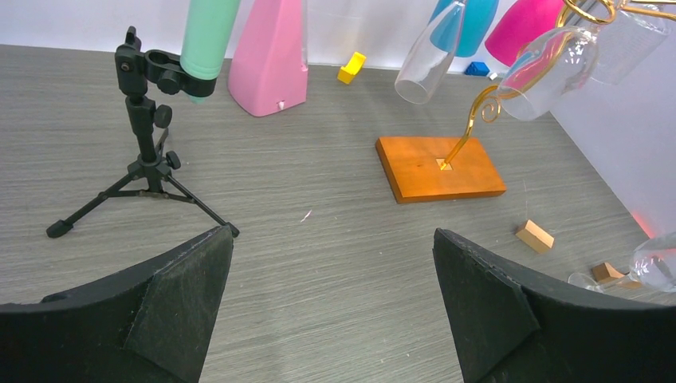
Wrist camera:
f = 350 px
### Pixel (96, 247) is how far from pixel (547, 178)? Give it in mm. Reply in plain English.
The Euclidean distance from pixel (547, 178) to pixel (96, 247) measures 753 millimetres.

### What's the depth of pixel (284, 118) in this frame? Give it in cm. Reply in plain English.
Pixel (284, 118) appears at a camera distance of 56.4 centimetres.

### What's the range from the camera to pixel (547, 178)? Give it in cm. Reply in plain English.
In this image, the depth of pixel (547, 178) is roughly 68.1 centimetres.

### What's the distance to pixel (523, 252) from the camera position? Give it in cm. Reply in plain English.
Pixel (523, 252) lies at roughly 55.0 centimetres from the camera.

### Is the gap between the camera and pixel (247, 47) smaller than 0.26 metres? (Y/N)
N

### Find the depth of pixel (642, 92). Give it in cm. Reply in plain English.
Looking through the camera, pixel (642, 92) is about 68.3 centimetres away.

